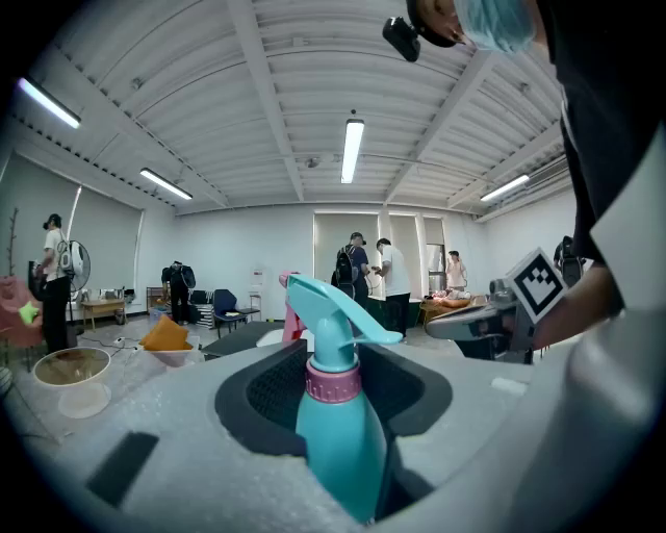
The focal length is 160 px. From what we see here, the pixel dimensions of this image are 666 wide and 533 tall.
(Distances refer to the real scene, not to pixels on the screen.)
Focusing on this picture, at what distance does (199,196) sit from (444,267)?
6.685 meters

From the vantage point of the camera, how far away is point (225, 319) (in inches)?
79.10

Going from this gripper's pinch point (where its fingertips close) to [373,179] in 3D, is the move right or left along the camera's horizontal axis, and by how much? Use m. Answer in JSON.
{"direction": "right", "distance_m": 0.806}

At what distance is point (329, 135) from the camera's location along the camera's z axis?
1850 mm

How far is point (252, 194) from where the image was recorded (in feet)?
10.724

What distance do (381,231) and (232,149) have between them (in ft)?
11.223

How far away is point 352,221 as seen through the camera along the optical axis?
3.723m

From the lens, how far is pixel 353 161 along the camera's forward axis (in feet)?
6.454

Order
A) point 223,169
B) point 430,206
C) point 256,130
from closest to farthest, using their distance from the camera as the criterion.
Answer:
1. point 256,130
2. point 223,169
3. point 430,206

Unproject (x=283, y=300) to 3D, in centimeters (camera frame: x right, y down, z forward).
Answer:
(-111.0, 80.4, 336.9)

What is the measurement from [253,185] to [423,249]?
168.68 inches

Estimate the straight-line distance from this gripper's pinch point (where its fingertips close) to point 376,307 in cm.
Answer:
311.5

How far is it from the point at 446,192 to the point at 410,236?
4.755 ft

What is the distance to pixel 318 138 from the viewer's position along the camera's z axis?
1.902 metres

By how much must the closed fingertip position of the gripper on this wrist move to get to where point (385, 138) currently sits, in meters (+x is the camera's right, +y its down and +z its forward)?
(0.749, -1.877, 1.754)

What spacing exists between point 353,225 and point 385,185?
1.172 metres

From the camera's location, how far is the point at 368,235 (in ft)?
12.175

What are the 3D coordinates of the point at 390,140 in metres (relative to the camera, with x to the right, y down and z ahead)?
(0.840, -1.823, 1.873)

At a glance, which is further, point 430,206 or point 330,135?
point 430,206

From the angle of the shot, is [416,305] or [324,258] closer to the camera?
[416,305]

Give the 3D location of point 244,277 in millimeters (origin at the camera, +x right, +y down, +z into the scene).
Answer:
(-2059, 303, 3336)

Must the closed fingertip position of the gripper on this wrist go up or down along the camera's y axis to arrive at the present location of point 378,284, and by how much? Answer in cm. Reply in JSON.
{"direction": "down", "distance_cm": 39.2}

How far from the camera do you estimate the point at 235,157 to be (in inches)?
80.52

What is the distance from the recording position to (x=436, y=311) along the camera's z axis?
2526mm

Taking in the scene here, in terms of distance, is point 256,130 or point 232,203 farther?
point 232,203

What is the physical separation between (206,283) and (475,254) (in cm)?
728.5

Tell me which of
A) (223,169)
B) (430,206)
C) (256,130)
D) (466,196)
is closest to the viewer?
(256,130)
